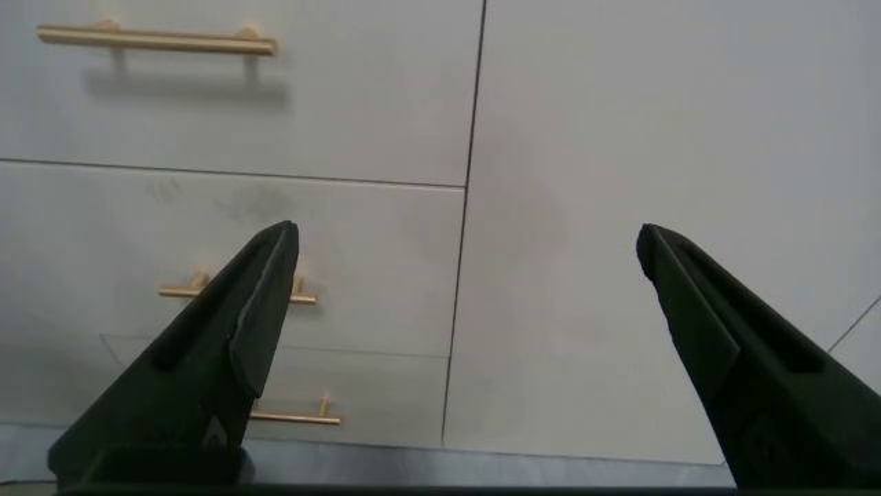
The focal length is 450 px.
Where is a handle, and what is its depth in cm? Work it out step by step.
Pixel: (99, 35)
Opposite edges: (37, 29), (275, 43)
Size in pixels = √((275 − 37)² + (43 − 29)²) = 238 px
Real size ≈ 13.9 cm
Distance from the camera = focal length × real size ÷ size in pixels = 450 × 13.9 ÷ 238 = 26.3 cm
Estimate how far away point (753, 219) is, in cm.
37.8
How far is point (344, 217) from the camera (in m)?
0.389
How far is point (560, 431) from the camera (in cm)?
64.3
